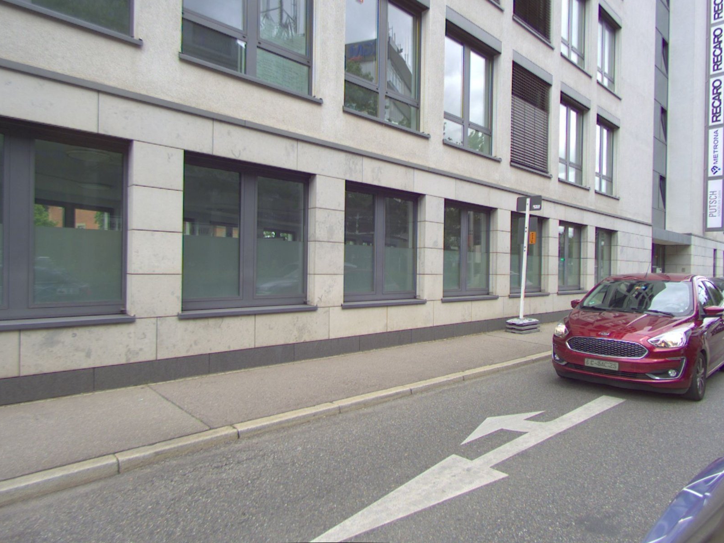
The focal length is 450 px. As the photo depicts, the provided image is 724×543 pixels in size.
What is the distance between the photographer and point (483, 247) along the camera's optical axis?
10.9m

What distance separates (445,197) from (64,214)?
6664 mm

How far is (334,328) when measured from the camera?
720 cm

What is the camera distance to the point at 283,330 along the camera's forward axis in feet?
21.4

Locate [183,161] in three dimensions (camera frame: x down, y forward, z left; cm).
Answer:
(-131, 544, 222)

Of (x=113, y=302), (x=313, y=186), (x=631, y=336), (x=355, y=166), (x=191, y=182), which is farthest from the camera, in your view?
(x=191, y=182)

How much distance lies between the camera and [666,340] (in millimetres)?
5554

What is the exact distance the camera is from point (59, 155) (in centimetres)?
657

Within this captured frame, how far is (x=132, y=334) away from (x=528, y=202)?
8.76 meters

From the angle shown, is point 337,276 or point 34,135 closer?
point 34,135

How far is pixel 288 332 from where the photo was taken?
21.6 ft

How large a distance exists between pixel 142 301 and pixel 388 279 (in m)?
4.48

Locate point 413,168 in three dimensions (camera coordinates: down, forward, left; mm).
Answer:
(-1866, 8472, -952)

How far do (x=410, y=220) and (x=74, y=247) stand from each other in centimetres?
595

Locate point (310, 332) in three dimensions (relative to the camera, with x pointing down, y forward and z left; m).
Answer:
(0.91, 6.87, 0.80)

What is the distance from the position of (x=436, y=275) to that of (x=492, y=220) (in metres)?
2.67

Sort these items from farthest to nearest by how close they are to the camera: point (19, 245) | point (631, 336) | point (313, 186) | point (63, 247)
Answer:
point (313, 186)
point (631, 336)
point (63, 247)
point (19, 245)

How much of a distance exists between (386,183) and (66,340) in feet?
17.7

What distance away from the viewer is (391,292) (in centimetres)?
840

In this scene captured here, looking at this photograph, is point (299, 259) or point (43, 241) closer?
point (43, 241)

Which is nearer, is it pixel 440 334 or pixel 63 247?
pixel 63 247

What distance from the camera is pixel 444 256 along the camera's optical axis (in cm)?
915

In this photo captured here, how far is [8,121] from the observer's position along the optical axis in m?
4.38
